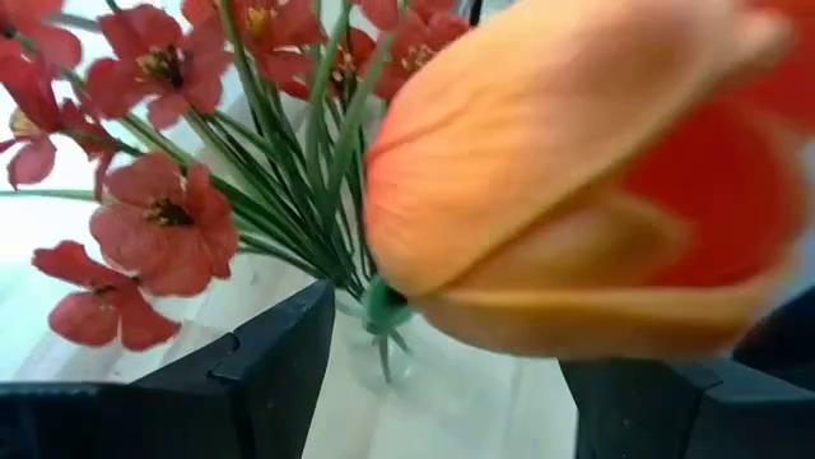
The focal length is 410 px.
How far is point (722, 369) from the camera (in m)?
0.064
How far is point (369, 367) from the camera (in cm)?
31.6
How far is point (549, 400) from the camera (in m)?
0.302
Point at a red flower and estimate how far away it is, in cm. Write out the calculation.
Location: (166, 231)
Endpoints: (129, 166), (203, 290)
Size in the image = √((203 − 129)² + (290 − 166)²) = 144 px
Physical size ≈ 4.3 cm
Depth = focal length × physical size ÷ size in the image = 410 × 4.3 ÷ 144 = 12.2 cm
